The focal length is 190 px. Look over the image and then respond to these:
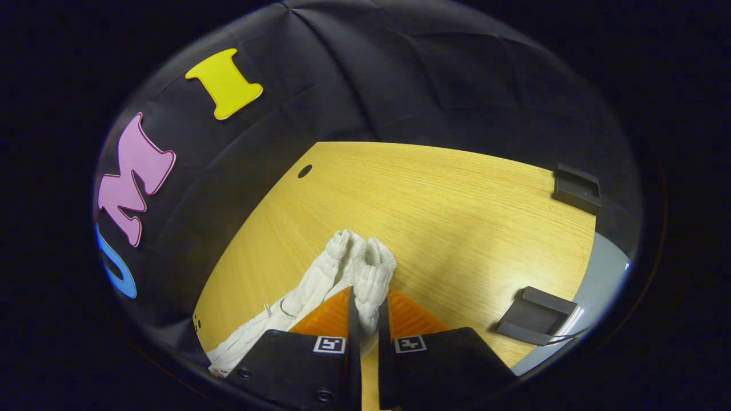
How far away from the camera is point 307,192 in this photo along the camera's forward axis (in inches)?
17.25

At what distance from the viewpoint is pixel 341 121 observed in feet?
1.945

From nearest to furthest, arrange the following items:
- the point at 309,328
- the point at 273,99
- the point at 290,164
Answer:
the point at 309,328, the point at 273,99, the point at 290,164

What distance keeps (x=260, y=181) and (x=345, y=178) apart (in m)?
0.356

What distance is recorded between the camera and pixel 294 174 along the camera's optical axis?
55.1 centimetres

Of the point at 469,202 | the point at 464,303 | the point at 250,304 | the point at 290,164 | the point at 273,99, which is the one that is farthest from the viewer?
the point at 290,164

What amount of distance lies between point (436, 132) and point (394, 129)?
0.481 ft

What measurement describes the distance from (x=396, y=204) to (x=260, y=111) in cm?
52.8

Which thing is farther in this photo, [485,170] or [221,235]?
[221,235]

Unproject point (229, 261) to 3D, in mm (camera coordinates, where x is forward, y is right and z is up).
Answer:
(450, -441, -189)

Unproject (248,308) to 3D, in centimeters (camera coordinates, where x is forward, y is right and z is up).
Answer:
(28.6, -25.9, -24.6)

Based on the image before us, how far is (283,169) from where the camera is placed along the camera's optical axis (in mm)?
590

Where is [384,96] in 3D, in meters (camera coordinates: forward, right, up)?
(0.485, 0.059, 0.418)

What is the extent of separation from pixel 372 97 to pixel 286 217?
50.4 cm

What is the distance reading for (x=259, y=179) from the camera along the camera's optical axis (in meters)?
0.540

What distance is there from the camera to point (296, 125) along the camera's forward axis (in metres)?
0.539

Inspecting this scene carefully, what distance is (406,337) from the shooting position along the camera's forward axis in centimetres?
6.3

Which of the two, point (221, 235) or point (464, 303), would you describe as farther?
point (221, 235)

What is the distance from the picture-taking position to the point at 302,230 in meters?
0.351

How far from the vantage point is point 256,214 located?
1.741 ft

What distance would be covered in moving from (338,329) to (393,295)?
0.052 meters

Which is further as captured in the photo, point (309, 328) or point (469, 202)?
point (469, 202)

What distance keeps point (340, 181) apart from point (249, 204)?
388mm
